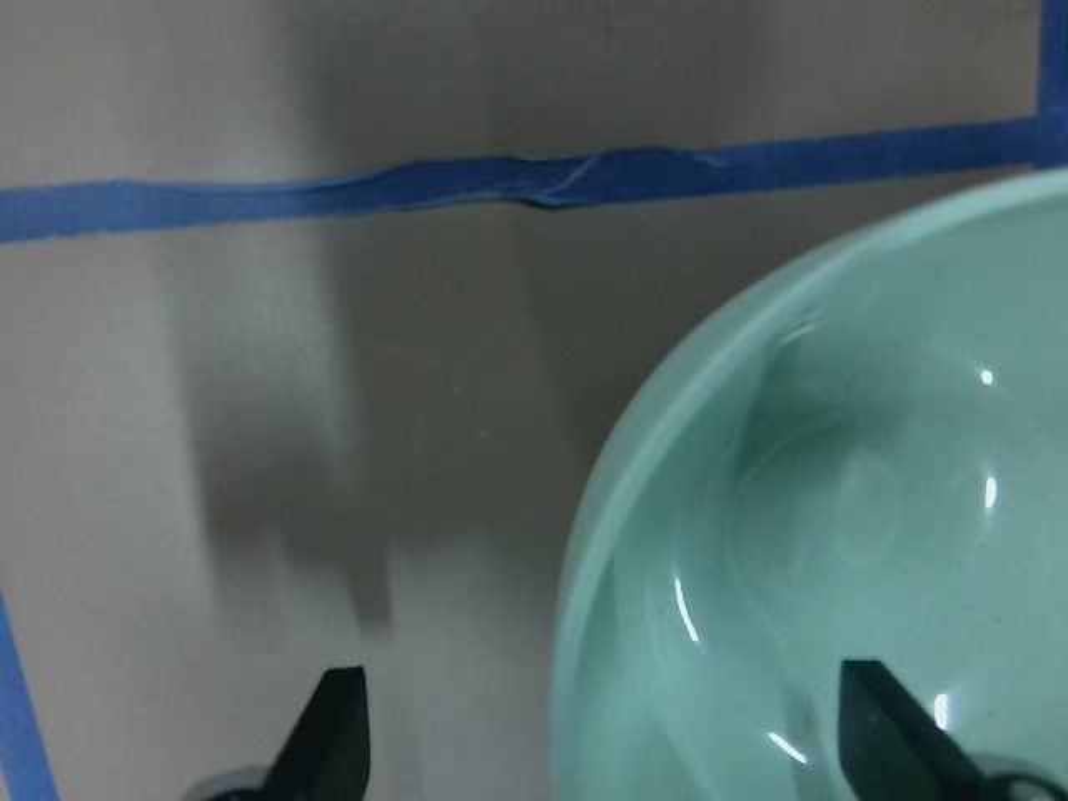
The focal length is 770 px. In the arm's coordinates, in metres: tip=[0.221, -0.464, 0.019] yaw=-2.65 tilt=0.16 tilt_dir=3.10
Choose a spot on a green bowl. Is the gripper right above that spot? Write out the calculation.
Green bowl: at (828, 484)
Going straight down, the gripper lands at: (598, 681)
Error right in the picture: about 0.056 m
Error up in the picture: about 0.035 m
Picture right, in the arm's axes = (cos(yaw), sin(yaw)) = (cos(-2.65), sin(-2.65)) = (-0.882, -0.472)
Picture up, in the arm's axes = (-sin(yaw), cos(yaw)) = (0.472, -0.882)
Move = error right * picture right + error up * picture up = 0.056 * (-0.882, -0.472) + 0.035 * (0.472, -0.882) = (-0.033, -0.057) m
New position = tip + move = (0.221, -0.464) + (-0.033, -0.057) = (0.188, -0.521) m
Distance to move = sqrt((-0.033)^2 + (-0.057)^2) = 0.066 m
Lined up (within 0.02 m)? 0.066 >= 0.02, so no
